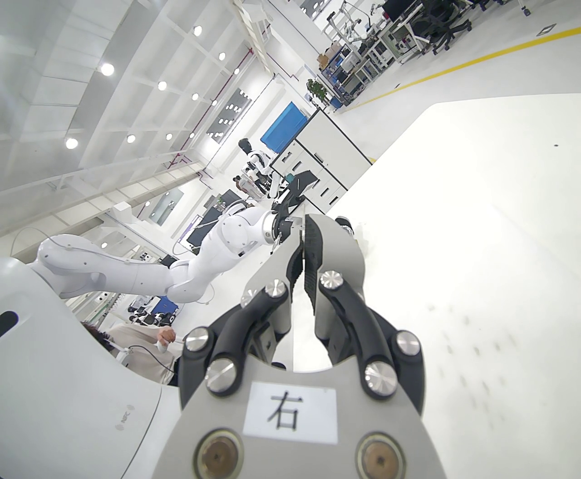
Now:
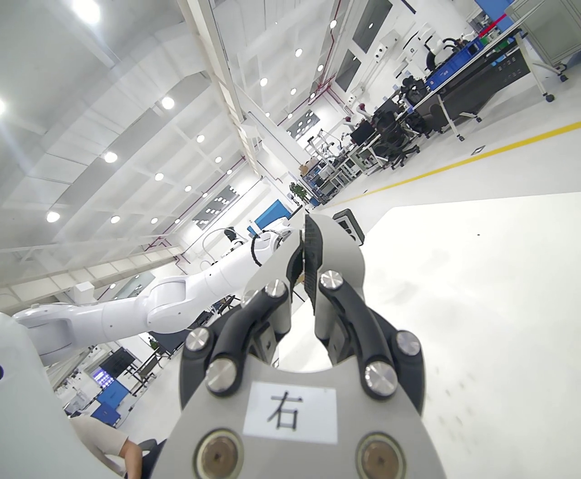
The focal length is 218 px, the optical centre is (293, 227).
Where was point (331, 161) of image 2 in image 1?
[357, 47]
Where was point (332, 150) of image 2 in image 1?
[359, 31]
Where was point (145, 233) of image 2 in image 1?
[164, 151]
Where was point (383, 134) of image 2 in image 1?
[426, 4]
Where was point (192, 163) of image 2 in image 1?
[193, 66]
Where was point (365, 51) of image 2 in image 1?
out of view
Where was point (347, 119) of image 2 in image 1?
out of view
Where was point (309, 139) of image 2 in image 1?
[329, 17]
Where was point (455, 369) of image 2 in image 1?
[491, 325]
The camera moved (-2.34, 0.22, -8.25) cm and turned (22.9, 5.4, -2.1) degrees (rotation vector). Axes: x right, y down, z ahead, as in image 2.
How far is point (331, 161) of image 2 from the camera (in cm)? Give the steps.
Same point in image 1: (357, 47)
Lens distortion: too large to triangulate
Depth by eye ≈ 618.3 cm
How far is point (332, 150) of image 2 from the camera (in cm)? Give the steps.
Same point in image 1: (359, 31)
Lens distortion: too large to triangulate
Depth by eye ≈ 635.7 cm
